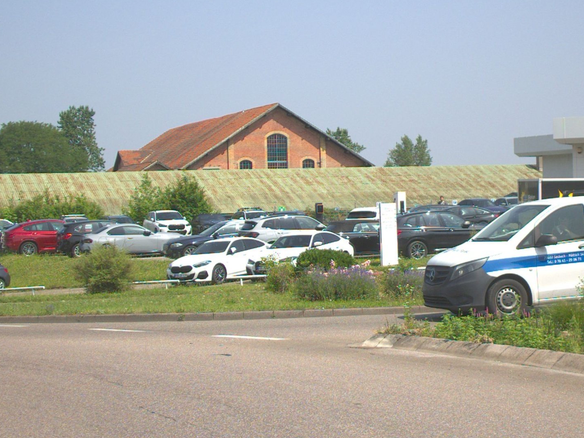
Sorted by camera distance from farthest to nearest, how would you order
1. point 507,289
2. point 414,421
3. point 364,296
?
point 364,296
point 507,289
point 414,421

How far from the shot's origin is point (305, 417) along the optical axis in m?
10.9

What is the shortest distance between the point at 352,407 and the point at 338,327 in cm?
899

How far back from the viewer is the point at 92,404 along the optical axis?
39.1 feet

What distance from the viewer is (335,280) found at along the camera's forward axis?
25.9 metres

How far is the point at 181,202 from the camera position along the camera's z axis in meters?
79.8

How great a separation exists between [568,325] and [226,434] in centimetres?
731

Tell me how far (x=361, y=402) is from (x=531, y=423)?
1.87m

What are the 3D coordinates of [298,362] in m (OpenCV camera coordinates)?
(0.08, 1.57, 15.39)

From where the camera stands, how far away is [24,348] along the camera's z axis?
17.7 metres

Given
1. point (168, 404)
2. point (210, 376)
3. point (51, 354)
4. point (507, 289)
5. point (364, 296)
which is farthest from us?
point (364, 296)

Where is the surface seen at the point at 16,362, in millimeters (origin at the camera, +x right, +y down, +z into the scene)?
(-3087, 1596, 15769)

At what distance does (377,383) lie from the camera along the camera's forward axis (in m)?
13.2

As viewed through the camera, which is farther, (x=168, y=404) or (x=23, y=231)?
(x=23, y=231)

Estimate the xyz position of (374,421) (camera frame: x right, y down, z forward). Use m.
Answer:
(0.62, 1.52, 10.58)

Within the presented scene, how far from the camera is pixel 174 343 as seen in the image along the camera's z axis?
1810 cm

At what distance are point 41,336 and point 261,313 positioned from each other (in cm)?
487

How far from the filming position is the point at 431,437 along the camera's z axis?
9.91 m

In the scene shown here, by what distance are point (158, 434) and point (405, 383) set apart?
3658 millimetres

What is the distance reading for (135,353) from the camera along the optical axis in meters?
16.8

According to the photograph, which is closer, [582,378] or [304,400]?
[304,400]

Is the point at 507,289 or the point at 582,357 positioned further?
the point at 507,289

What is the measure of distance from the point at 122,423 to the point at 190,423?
0.52 meters
